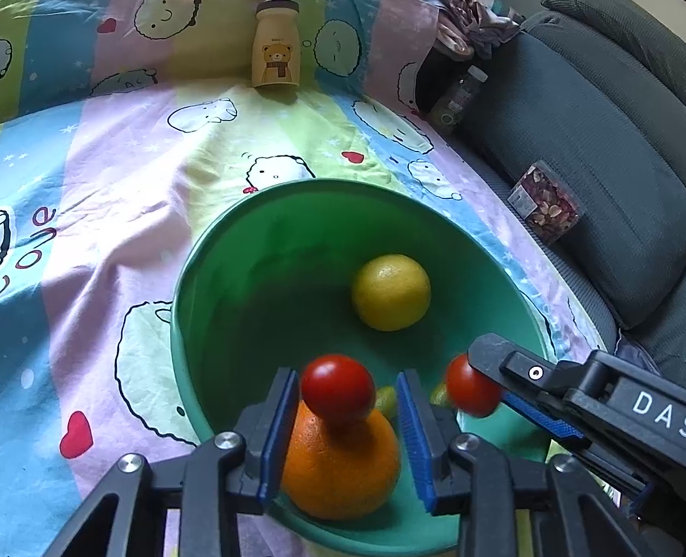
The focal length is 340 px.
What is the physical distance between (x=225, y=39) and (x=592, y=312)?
708 millimetres

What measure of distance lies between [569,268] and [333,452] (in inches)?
22.25

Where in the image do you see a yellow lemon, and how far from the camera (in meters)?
[390, 293], 0.206 meters

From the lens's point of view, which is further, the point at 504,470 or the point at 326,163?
the point at 326,163

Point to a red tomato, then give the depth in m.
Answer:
(338,388), 0.108 m

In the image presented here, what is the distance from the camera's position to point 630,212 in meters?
0.438

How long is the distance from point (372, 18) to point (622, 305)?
70.6 centimetres

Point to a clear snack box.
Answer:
(547,203)

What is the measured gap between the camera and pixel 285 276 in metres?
0.222

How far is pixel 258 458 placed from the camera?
7.1 centimetres

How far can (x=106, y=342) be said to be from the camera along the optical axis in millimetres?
143

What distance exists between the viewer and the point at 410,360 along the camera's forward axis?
0.746 ft

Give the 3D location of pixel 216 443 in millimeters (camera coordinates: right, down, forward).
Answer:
(-33, 42, 73)

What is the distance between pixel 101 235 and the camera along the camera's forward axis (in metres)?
0.171

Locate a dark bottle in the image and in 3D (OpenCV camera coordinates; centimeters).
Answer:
(460, 97), at (22.6, -35.8, 55.7)

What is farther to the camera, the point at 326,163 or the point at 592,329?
the point at 592,329

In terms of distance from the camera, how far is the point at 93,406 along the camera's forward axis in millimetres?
125

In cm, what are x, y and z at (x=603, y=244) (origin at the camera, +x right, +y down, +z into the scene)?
(47.4, -7.0, 47.2)

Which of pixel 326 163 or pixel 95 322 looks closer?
pixel 95 322

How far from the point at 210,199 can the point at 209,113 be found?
0.449ft

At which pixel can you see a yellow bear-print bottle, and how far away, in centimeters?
(276, 43), 35.8 centimeters

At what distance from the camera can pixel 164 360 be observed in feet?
0.491

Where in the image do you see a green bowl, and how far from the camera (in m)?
[199,276], 0.134 m
